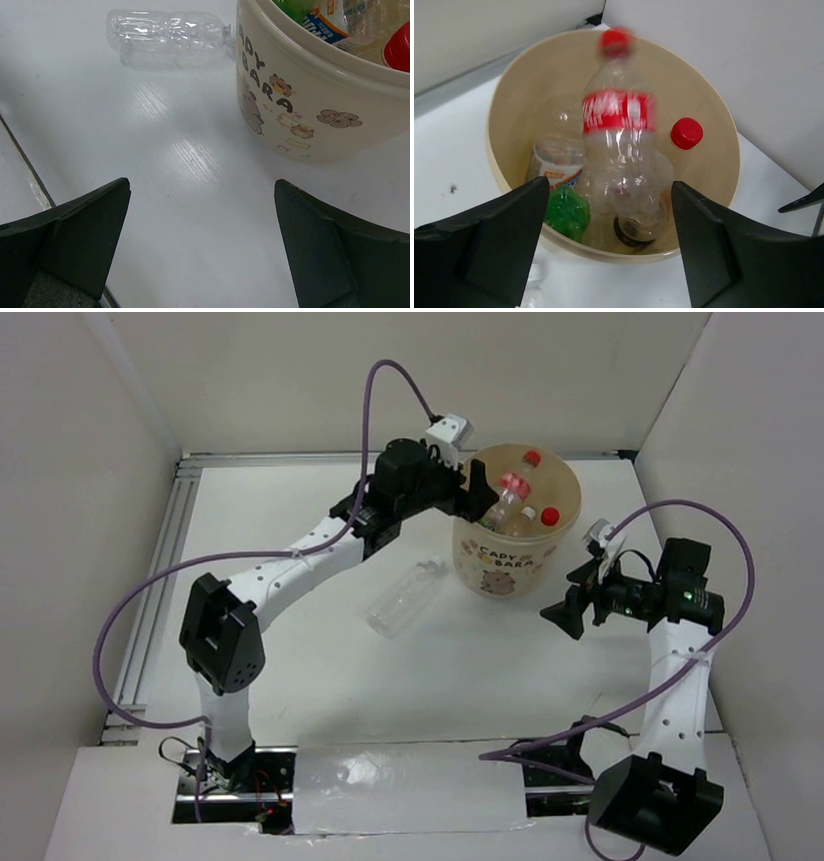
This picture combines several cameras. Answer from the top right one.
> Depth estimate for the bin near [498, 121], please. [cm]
22.0
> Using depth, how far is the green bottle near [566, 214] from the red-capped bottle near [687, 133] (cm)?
15.3
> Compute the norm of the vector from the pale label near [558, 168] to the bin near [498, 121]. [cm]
11.0
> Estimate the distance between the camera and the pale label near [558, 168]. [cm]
31.6
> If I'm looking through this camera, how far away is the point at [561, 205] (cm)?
27.5
